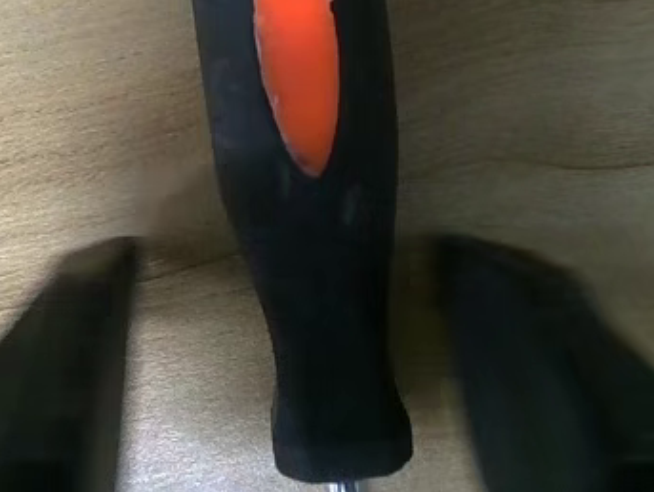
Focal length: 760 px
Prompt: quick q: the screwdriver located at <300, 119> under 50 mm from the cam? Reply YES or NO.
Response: NO

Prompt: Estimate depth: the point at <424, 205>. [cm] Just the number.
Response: 11.3

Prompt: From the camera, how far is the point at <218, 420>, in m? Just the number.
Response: 0.115

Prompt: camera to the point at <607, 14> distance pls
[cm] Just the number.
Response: 11.0

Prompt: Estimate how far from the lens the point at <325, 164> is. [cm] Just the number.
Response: 9.4

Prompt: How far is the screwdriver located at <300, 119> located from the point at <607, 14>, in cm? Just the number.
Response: 5.0

